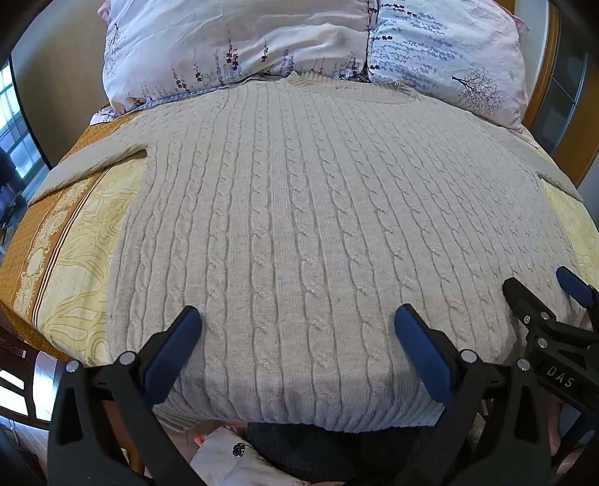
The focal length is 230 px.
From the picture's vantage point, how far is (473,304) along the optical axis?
0.341ft

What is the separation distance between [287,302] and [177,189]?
0.395 feet

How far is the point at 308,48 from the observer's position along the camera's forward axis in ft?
0.908

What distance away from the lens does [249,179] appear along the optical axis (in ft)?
0.534

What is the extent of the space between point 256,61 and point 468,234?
37.9cm

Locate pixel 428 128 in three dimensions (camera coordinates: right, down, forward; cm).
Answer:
(16.1, -14.3, 23.3)

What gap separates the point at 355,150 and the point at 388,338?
15.6 centimetres

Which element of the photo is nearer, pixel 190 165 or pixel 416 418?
pixel 416 418

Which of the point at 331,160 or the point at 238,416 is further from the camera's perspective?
the point at 331,160

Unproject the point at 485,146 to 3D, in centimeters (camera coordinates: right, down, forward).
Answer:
(26.3, -13.8, 22.8)

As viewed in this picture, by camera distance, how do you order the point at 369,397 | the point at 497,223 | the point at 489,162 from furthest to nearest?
the point at 489,162 > the point at 497,223 > the point at 369,397

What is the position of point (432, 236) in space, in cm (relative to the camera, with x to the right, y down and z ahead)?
(8.6, -0.4, 13.4)

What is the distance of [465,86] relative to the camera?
0.269 meters

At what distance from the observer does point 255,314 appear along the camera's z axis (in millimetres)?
107

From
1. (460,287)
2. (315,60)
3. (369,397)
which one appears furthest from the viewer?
(315,60)

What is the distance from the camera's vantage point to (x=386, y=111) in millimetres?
255

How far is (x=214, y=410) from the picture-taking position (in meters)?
0.085

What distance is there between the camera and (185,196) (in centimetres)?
15.3

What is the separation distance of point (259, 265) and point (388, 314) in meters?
0.072

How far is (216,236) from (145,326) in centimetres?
6.8

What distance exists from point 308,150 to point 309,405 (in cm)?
18.2

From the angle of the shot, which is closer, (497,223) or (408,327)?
(408,327)

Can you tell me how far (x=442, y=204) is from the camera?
0.151 meters
